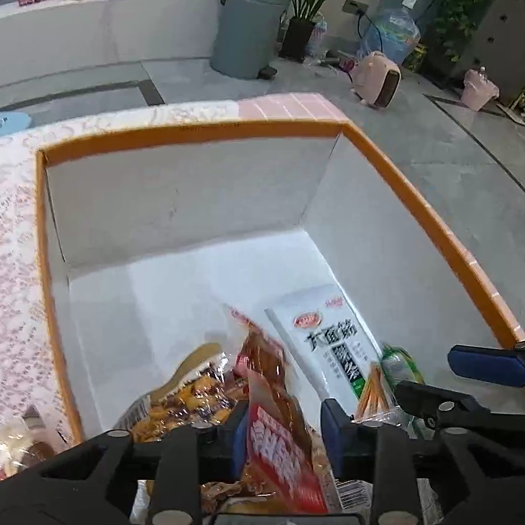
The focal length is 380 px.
Input: Length of the white snack packet (longest side) in inches?
Output: 3.4
